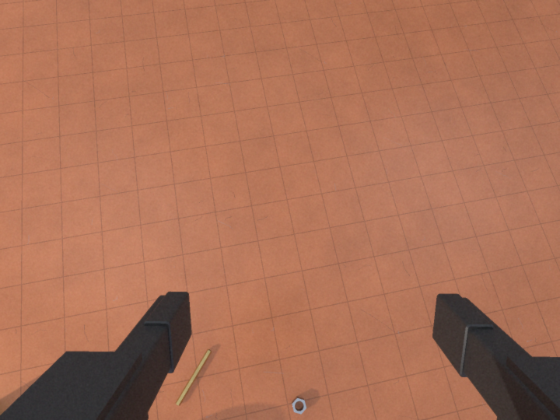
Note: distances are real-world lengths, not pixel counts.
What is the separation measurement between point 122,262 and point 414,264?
0.327 meters

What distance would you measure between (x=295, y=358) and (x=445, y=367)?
159mm

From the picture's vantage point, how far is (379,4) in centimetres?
47.8

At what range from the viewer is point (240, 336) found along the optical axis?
0.347 m

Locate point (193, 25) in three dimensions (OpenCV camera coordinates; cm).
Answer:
(-11.9, -25.3, 45.1)

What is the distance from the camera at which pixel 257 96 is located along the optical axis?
426 millimetres

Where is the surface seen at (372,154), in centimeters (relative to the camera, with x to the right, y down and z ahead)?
(11.5, -7.0, 41.2)

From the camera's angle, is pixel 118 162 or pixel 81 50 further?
pixel 81 50

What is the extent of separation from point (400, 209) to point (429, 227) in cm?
4.0

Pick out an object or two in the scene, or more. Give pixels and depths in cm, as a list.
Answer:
- nut (302, 408): 32.8 cm

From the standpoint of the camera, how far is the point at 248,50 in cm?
44.4

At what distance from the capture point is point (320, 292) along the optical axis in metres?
0.363

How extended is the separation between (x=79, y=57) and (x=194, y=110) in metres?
0.168

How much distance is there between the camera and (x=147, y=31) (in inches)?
17.48

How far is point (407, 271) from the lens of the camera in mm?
374

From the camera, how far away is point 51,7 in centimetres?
44.6

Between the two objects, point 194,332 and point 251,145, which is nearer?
point 194,332

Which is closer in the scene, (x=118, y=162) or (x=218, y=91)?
(x=118, y=162)
